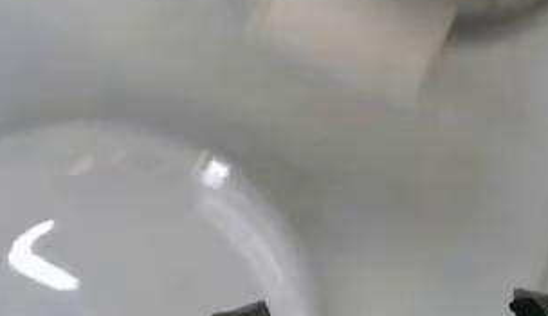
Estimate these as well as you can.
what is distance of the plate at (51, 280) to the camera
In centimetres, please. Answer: I'd say 42.2 cm.
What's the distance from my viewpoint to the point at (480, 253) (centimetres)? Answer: Estimated at 45.8 cm.
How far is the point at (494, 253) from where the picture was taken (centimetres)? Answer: Close to 45.9 cm.
